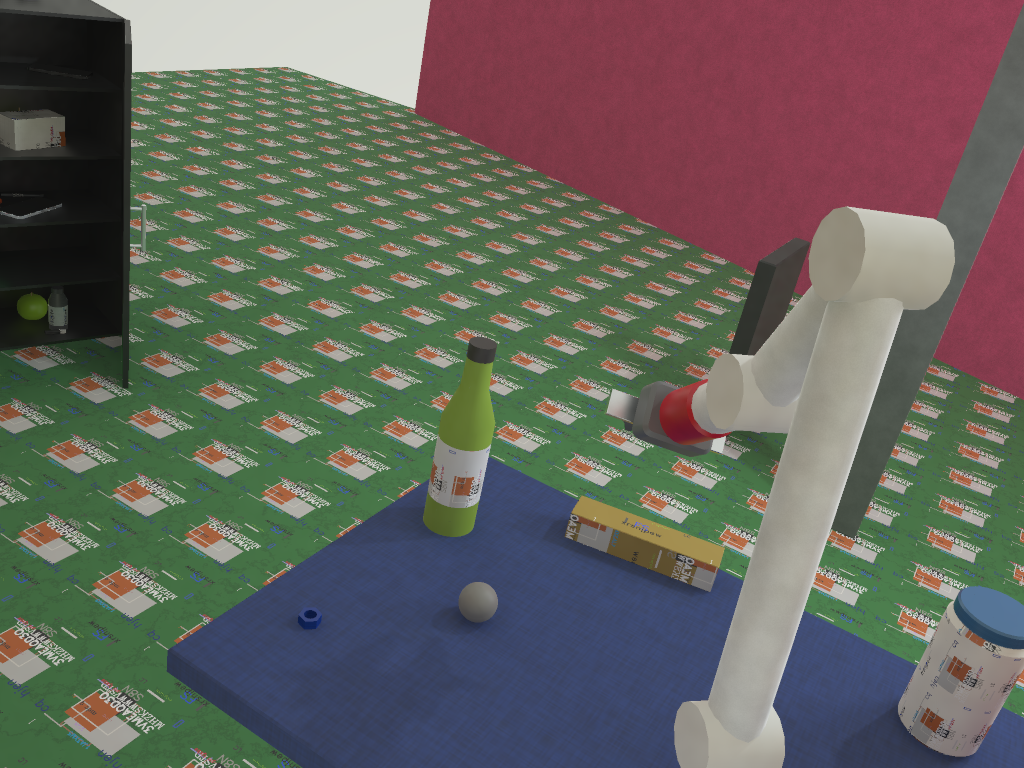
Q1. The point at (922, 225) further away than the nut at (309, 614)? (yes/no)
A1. No

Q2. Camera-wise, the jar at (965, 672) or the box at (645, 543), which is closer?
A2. jar

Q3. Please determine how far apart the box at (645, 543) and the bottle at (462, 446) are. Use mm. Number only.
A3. 243

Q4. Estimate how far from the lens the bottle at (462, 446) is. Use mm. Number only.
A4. 1018

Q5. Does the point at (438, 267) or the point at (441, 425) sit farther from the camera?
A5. point at (438, 267)

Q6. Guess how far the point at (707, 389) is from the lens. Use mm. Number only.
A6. 741

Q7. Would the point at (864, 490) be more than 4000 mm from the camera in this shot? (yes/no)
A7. No

